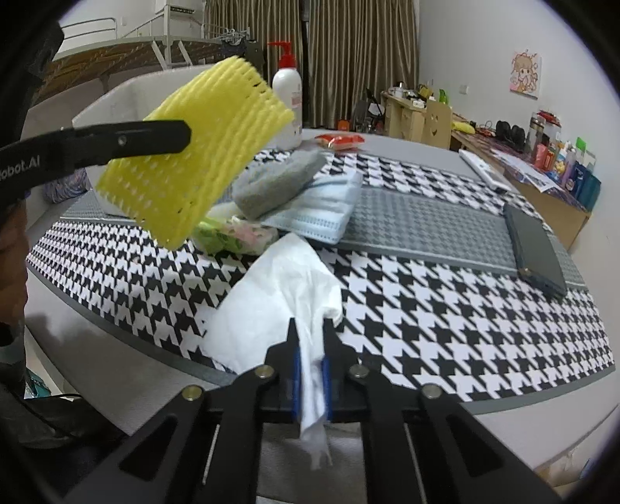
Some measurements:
Find the distance between pixel <233, 281> and the camera. Measure in m.
0.166 m
Find the distance between pixel <332, 206> and the camera. Measure in m.
0.156 m
Find the distance between the white tissue at <279, 295> and the camera. Measure in m.
0.129 m
Find the distance between pixel <389, 92> and the camera. Measure in m.
2.236 m
Find the distance between pixel <374, 113> and the camera. Measure in m.
2.504 m
Find the distance between pixel <318, 386> and the camera. Measure in m.
0.097 m
